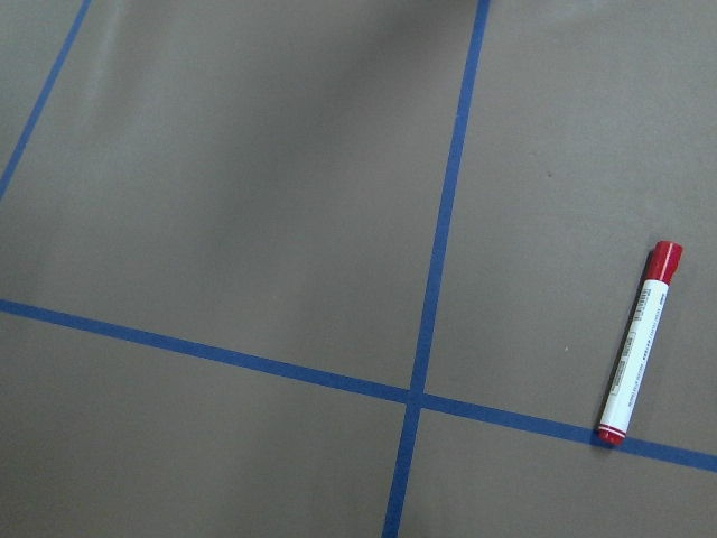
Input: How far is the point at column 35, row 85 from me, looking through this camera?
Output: 19.9 inches
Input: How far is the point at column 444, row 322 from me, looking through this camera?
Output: 14.8 inches
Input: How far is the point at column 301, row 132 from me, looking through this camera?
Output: 17.5 inches
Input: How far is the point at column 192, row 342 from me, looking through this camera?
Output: 15.7 inches
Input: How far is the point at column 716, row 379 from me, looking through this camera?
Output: 13.3 inches
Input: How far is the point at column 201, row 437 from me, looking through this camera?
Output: 14.7 inches
